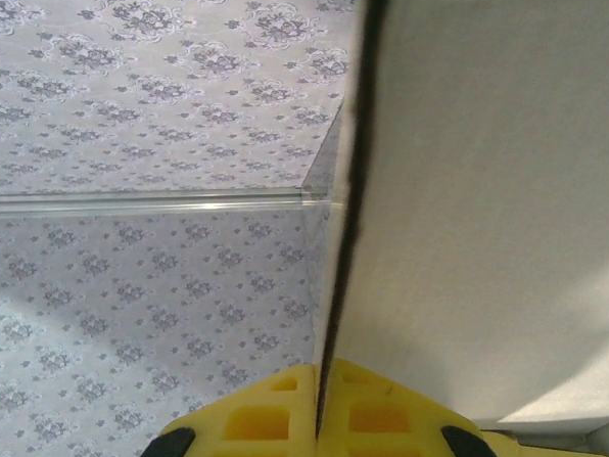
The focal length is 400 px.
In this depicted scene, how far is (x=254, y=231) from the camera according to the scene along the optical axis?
0.859 metres

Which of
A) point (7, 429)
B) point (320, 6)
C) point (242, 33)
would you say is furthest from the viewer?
point (7, 429)

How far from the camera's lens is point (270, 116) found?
1.847 ft

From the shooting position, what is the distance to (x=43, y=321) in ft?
2.454

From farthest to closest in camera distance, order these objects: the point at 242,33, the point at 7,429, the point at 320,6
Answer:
the point at 7,429 → the point at 242,33 → the point at 320,6

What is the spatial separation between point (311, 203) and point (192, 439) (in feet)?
2.334

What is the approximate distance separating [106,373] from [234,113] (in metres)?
0.543

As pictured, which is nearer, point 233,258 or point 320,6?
point 320,6

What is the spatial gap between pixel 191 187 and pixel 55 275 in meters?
0.307

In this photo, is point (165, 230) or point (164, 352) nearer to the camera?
point (164, 352)

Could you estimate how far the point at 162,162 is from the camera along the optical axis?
0.678 meters

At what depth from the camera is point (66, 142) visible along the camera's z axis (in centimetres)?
58.8

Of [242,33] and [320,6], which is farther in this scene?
[242,33]

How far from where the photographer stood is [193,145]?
2.075ft

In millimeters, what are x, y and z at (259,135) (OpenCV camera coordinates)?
(-70, -143, 615)

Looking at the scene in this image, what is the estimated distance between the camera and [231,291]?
81.9 cm

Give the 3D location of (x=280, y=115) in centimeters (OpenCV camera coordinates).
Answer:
(-3.3, -15.9, 56.2)

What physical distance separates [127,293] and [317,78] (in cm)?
56.4

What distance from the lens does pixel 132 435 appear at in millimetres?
726

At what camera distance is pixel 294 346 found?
81.2cm

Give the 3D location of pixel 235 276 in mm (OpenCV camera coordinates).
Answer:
(-142, 99, 828)

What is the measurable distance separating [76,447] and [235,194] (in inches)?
21.41

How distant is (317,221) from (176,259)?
309 mm
